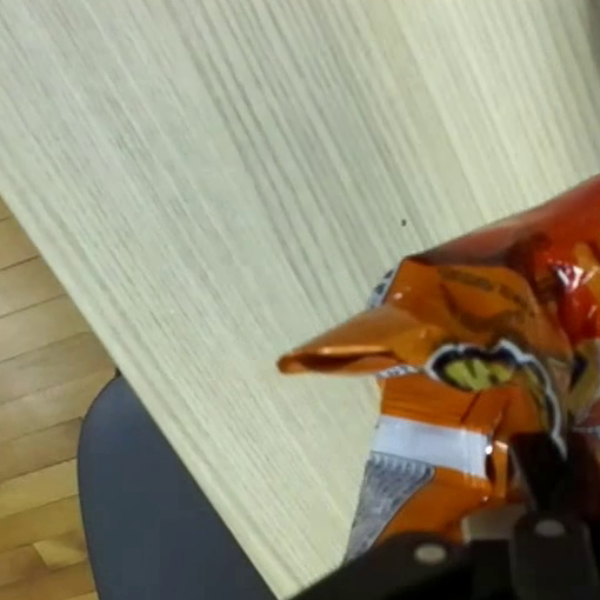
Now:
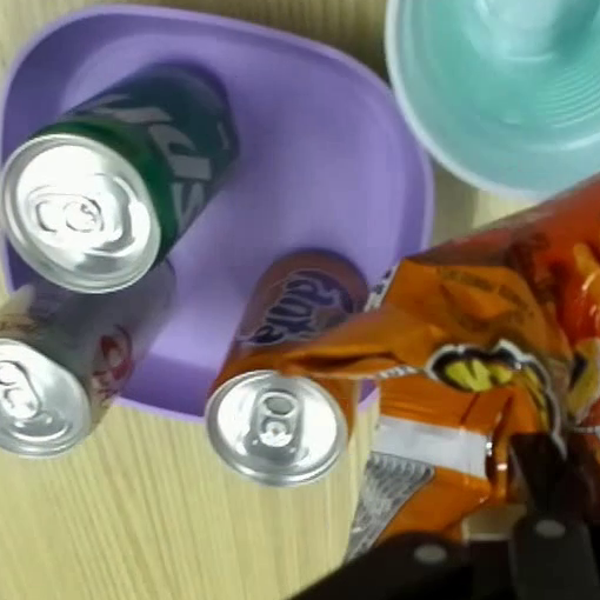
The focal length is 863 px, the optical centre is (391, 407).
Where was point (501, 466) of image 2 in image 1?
moved
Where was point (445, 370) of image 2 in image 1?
moved
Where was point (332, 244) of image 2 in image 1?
out of view
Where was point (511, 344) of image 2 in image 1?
moved
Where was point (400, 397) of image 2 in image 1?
moved
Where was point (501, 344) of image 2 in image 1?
moved
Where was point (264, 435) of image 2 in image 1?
out of view
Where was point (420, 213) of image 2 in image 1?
out of view
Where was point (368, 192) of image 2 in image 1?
out of view
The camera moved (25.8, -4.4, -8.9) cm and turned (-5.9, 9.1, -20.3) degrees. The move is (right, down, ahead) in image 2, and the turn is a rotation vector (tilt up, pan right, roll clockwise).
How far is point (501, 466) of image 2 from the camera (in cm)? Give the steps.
In image 1: it moved, so can't triangulate
Depth ≈ 15.8 cm
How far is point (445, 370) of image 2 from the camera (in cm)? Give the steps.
In image 1: it moved, so can't triangulate
Depth ≈ 15.6 cm
